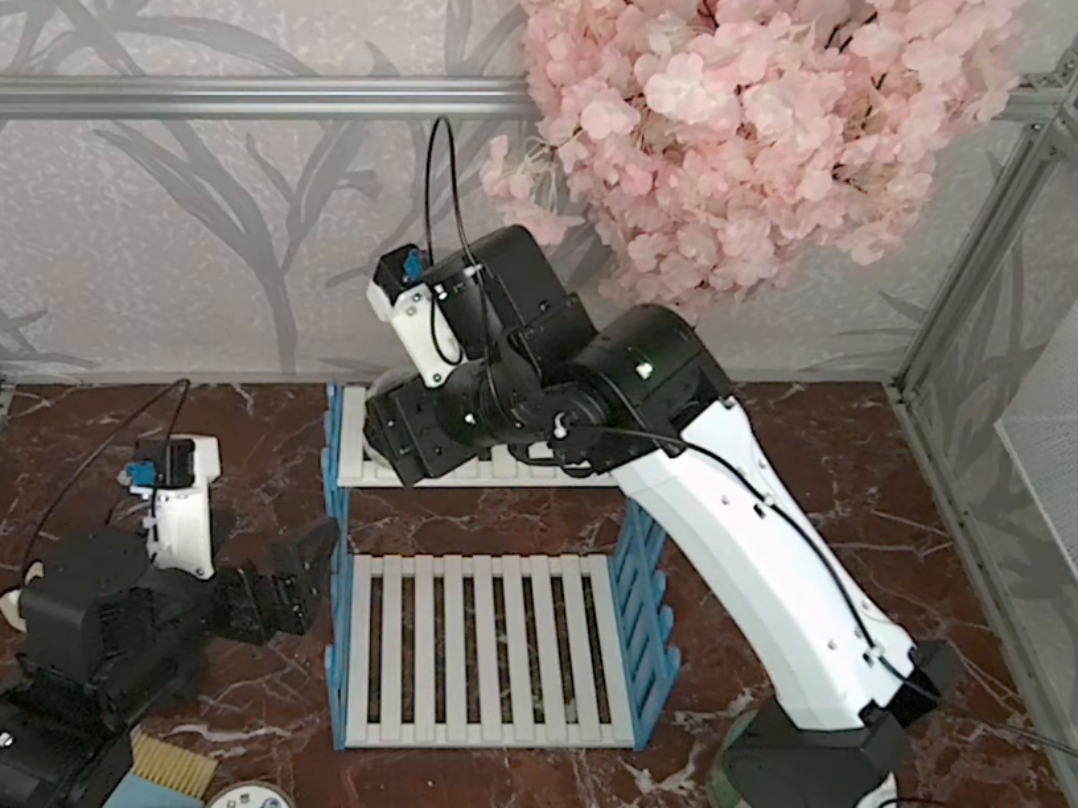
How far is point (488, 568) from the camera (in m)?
1.03
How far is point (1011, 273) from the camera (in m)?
1.09
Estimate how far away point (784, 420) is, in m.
1.19
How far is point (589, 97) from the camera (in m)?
0.72
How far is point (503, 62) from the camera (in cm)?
95.9
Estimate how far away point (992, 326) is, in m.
1.12
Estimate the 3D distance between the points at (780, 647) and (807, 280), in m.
0.78
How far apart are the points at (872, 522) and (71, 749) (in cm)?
91.0
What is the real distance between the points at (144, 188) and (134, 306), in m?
0.17
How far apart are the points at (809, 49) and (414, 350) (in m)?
0.34
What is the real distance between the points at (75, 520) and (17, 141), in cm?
41.1
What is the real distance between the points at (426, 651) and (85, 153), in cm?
63.1
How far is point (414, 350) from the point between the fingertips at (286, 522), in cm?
16.9
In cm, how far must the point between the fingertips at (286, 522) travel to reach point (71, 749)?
24.6
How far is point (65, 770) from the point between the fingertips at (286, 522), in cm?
25.8
